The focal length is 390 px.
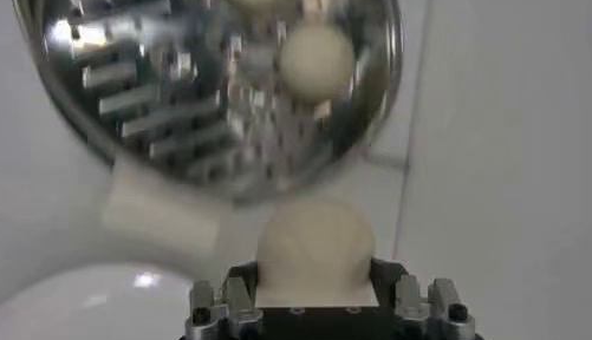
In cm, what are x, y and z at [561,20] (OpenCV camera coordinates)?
(55.7, -31.3, 81.4)

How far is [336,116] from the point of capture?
1.242 feet

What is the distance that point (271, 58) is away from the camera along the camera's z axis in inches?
14.87

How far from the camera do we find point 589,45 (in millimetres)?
831

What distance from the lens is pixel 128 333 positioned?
42.1 centimetres

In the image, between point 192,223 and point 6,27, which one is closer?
point 192,223

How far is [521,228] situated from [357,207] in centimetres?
34.8

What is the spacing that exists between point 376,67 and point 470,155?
39.1 centimetres

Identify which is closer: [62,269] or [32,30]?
[32,30]

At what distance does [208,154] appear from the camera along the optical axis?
13.47 inches

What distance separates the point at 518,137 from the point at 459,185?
0.18 meters

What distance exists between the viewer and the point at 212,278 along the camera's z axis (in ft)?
1.54

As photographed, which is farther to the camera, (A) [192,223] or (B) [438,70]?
(B) [438,70]

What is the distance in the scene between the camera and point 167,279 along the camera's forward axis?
16.69 inches

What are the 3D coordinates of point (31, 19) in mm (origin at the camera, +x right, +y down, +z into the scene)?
(-165, -94, 244)

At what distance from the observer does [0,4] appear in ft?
1.39

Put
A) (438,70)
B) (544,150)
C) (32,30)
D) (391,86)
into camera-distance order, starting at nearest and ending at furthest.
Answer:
1. (32,30)
2. (391,86)
3. (438,70)
4. (544,150)

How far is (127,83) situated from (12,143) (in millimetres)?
186

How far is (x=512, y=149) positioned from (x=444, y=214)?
20.7 centimetres

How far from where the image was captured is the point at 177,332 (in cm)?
44.1

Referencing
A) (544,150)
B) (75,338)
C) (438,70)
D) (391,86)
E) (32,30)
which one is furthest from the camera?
(544,150)

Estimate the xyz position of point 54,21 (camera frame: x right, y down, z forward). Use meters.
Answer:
(-0.186, -0.114, 0.303)

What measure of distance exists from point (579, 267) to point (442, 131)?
1.314 feet
